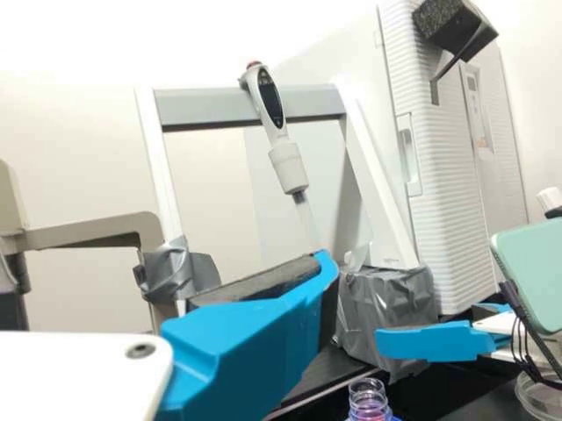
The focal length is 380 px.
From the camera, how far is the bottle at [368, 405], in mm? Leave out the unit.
365
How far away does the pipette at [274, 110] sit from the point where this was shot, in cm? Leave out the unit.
47.5
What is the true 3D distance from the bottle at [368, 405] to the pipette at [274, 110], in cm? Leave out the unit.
34.0
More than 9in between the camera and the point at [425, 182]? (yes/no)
yes
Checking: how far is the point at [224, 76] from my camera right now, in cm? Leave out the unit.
117.3
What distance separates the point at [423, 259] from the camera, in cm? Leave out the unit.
51.8
